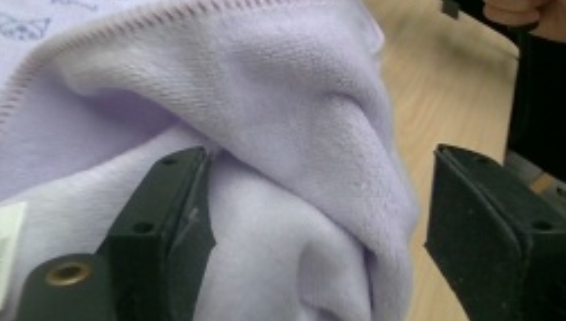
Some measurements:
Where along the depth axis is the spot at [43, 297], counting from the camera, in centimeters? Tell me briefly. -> Measured from the camera, the spot at [43, 297] is 6.1 centimeters away.
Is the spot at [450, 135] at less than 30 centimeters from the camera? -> no
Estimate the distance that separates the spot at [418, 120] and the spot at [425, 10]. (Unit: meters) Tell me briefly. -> From the spot at [418, 120] to the spot at [425, 10] it is 0.207 meters.
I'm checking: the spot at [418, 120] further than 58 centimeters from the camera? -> no
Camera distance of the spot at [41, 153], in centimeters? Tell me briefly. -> The distance between the lens and the spot at [41, 153] is 15.9 centimeters.
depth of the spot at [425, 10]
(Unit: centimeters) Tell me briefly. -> The spot at [425, 10] sits 50.8 centimeters from the camera.
